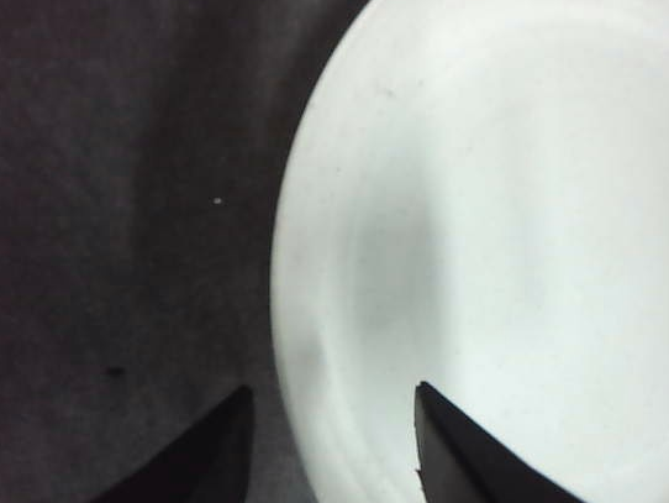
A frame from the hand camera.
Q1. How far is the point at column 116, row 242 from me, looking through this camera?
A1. The depth is 135 millimeters.

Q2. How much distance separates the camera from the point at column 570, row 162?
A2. Around 167 millimeters.

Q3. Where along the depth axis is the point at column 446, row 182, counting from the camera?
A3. About 155 millimeters.

